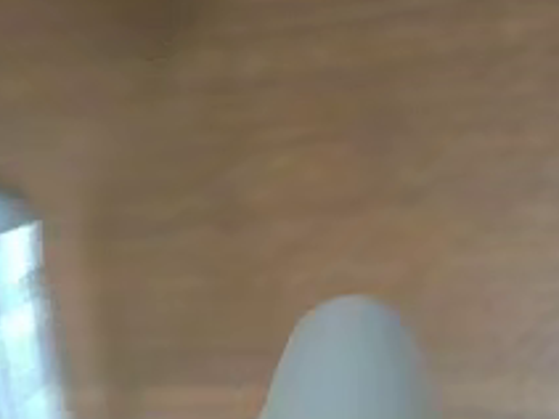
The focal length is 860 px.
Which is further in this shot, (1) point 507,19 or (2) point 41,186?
(2) point 41,186

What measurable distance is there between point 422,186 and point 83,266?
0.12 m

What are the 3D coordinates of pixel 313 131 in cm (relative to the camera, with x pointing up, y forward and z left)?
(2.5, 27.6, -1.1)

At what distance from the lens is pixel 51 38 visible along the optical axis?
0.940 feet

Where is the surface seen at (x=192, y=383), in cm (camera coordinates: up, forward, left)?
(-6.1, 30.3, 3.1)

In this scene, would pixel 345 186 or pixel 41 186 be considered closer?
pixel 345 186

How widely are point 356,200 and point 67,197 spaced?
99mm

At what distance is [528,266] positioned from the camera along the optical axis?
0.27 metres

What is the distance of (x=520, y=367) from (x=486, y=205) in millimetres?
56

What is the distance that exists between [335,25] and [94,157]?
92 mm

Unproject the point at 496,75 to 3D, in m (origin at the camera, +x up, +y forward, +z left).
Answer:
(0.041, 0.262, -0.066)

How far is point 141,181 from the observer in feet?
0.95

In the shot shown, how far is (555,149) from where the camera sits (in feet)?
0.86

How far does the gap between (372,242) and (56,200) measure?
0.357 ft

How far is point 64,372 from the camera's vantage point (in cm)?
31.2

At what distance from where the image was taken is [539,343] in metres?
0.28

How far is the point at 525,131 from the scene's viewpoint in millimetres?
263

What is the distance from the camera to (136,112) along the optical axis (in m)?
0.29

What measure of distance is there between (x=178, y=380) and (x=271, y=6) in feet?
0.43

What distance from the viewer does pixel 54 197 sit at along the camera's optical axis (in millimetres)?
298
